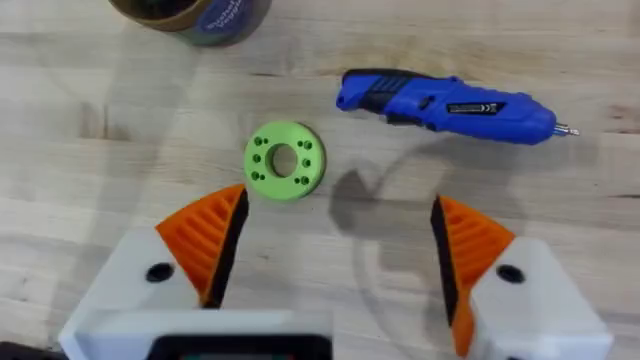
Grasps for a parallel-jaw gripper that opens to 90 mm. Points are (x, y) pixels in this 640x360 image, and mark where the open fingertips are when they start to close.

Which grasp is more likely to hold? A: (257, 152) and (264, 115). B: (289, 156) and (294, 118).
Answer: B

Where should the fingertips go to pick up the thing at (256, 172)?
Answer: [[287, 158], [291, 113]]

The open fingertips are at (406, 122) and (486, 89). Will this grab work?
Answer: No

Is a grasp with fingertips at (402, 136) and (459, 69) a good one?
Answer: Yes

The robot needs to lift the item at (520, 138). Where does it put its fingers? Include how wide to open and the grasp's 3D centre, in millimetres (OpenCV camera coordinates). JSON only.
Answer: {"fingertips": [[431, 142], [447, 66]], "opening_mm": 78, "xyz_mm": [116, -70, 370]}

